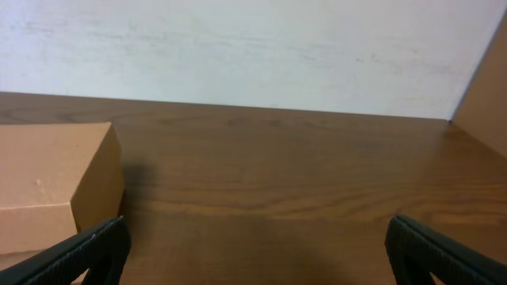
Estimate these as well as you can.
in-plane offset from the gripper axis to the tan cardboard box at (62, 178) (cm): left by 15.3; down by 4.1
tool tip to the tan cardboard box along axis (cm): 10.1
